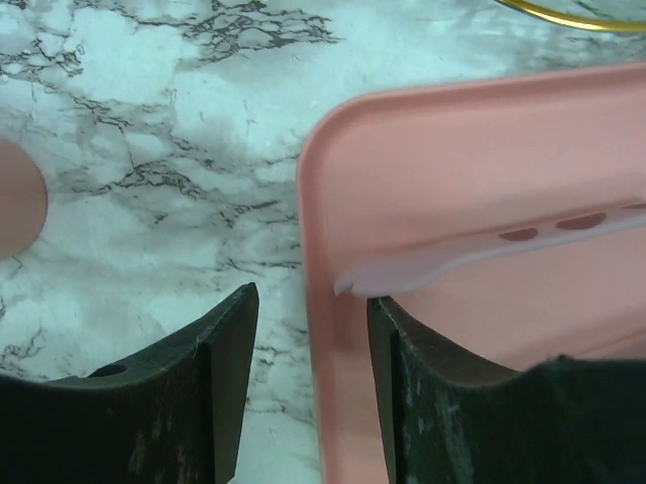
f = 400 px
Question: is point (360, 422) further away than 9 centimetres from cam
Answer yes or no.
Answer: yes

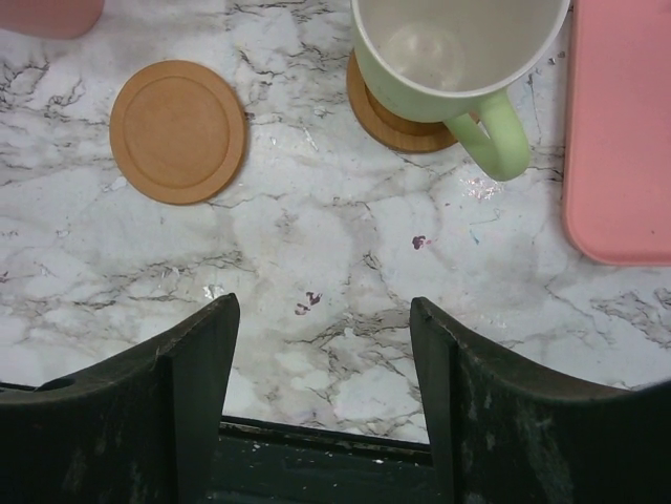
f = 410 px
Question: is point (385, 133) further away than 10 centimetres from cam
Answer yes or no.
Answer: yes

